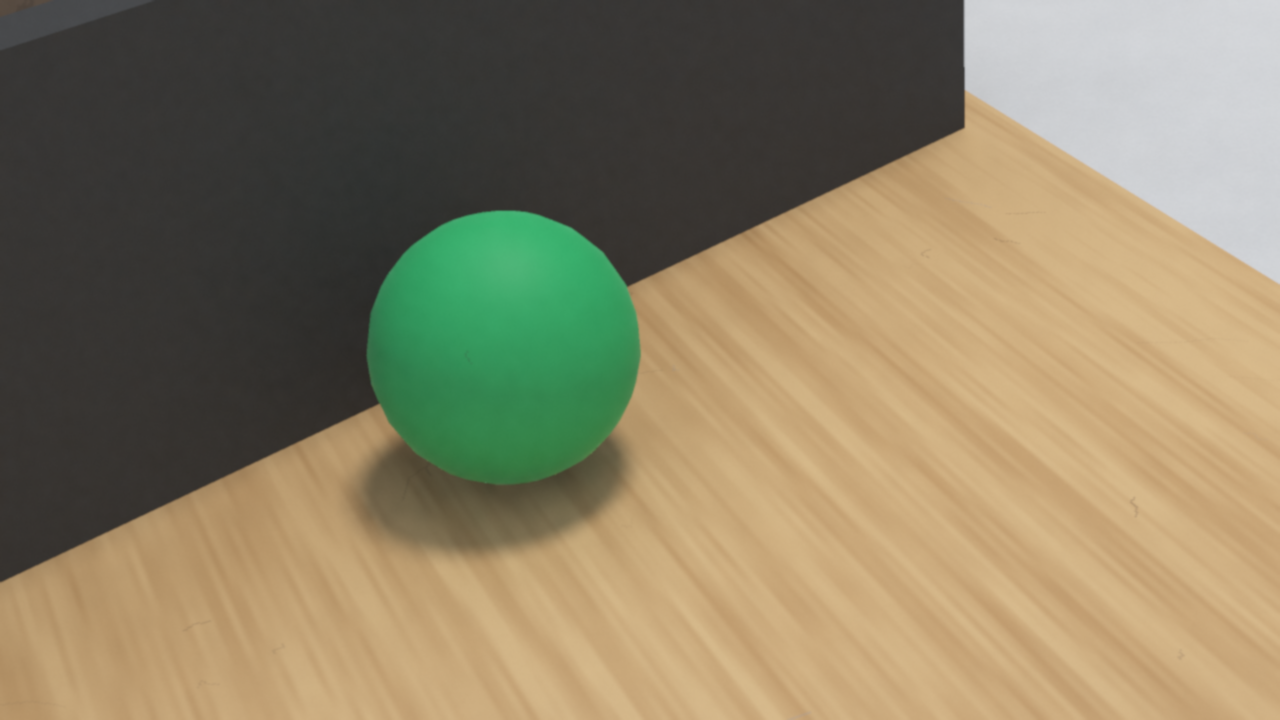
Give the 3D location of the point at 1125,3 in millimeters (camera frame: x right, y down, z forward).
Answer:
(107, -78, 465)

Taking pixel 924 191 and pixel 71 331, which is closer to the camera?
pixel 71 331

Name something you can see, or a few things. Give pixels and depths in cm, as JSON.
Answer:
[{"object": "ball", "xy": [503, 347], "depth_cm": 28.9}]

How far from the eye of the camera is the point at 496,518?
0.306 meters

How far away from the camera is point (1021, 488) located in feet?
0.990

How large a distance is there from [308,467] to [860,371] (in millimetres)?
87

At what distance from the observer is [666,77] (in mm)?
356

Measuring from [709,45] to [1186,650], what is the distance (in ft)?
0.464

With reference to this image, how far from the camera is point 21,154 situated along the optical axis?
28.2 cm

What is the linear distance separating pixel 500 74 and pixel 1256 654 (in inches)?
5.70

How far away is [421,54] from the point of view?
1.051ft

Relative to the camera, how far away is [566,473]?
315mm

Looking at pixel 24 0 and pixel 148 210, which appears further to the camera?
pixel 24 0

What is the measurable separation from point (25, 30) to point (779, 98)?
142 millimetres

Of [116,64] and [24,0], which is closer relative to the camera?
[116,64]

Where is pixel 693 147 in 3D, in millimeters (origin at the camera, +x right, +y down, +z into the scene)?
(9, -37, 365)

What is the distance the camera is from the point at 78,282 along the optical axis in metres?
0.294

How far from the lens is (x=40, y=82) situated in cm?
28.1
